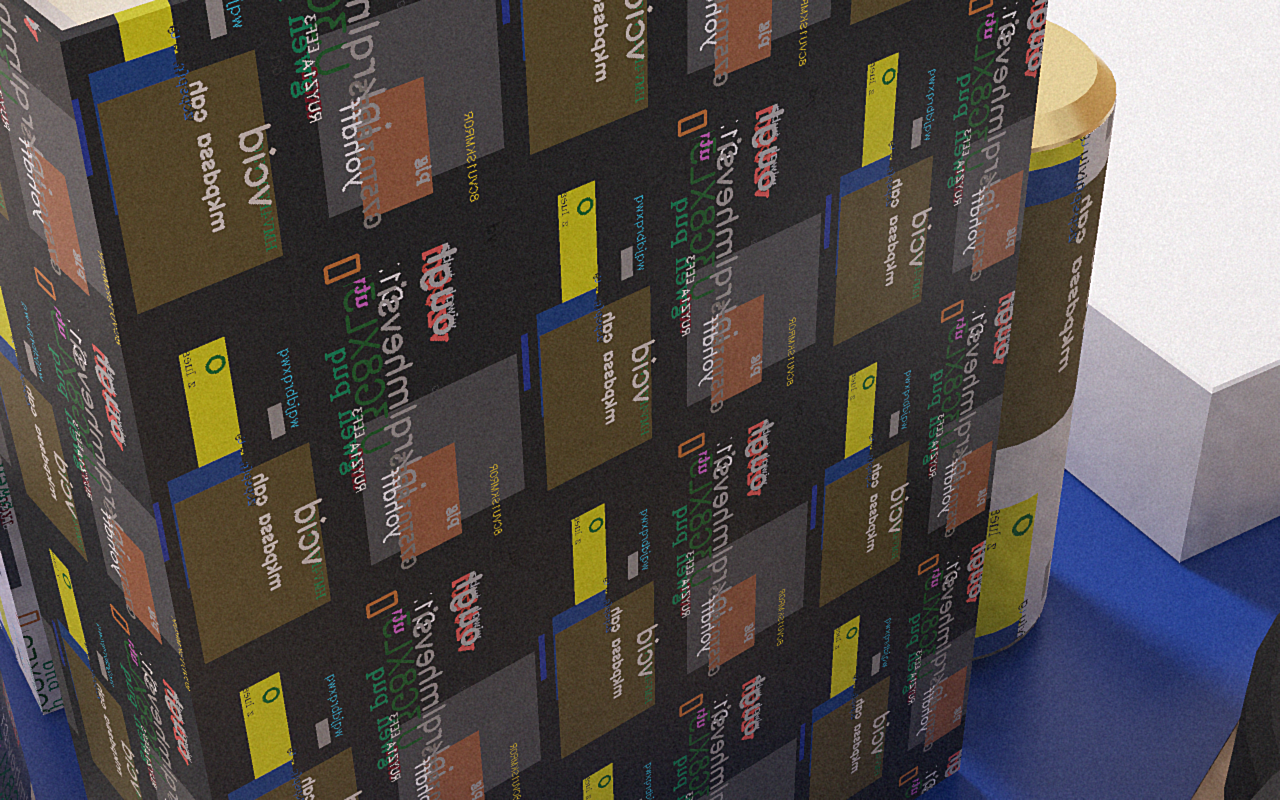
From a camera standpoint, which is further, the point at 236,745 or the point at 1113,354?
the point at 1113,354

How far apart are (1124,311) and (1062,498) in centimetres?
5.1

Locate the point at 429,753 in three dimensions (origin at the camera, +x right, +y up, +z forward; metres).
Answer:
(-0.032, -0.053, 0.314)

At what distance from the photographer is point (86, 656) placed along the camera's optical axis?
0.313 metres

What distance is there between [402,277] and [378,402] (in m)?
0.018

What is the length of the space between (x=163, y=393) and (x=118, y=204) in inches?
1.06

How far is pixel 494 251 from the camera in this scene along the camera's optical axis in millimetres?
273

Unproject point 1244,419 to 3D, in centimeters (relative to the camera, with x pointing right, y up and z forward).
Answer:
(13.3, -0.4, 45.9)

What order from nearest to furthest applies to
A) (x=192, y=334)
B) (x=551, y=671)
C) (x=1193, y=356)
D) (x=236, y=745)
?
(x=192, y=334) → (x=236, y=745) → (x=551, y=671) → (x=1193, y=356)

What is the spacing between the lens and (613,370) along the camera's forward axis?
299 mm

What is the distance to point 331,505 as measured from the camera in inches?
10.86

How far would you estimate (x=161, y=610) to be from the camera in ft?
0.890

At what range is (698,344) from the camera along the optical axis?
0.308 metres

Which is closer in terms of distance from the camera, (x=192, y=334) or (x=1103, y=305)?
(x=192, y=334)

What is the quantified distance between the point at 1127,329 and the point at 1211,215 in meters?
0.054

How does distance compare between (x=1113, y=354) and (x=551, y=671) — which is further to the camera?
(x=1113, y=354)

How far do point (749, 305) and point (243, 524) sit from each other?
86 mm

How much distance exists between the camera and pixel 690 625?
1.120ft

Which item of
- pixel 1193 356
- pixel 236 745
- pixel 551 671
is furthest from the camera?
pixel 1193 356

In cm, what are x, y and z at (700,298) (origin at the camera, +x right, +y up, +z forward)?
(0.9, 1.5, 30.4)

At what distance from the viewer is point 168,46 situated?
227 mm

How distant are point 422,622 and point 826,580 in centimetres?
8.9

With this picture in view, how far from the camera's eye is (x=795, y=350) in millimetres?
324
